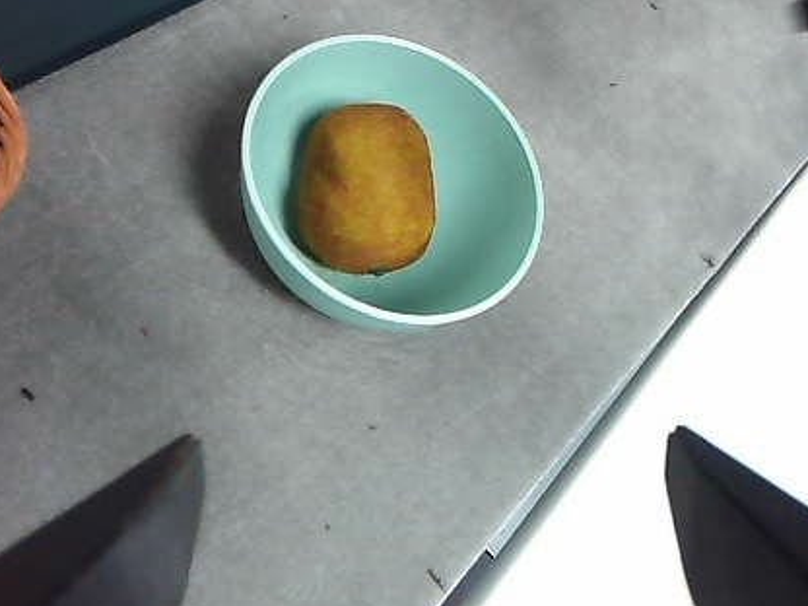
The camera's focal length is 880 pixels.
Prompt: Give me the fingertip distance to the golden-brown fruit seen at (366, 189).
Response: 22.3 centimeters

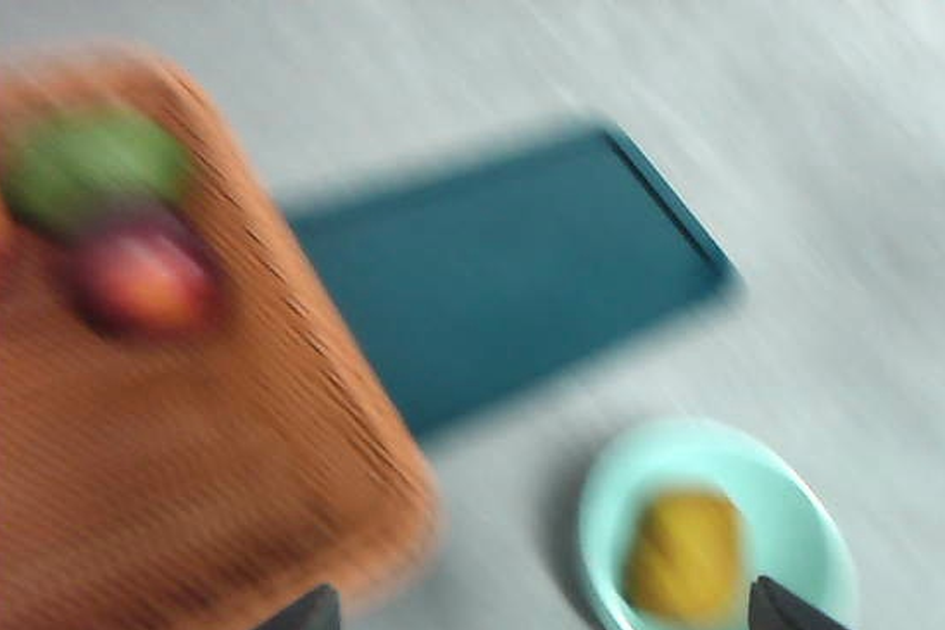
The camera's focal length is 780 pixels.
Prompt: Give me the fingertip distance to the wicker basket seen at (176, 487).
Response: 26.4 centimeters

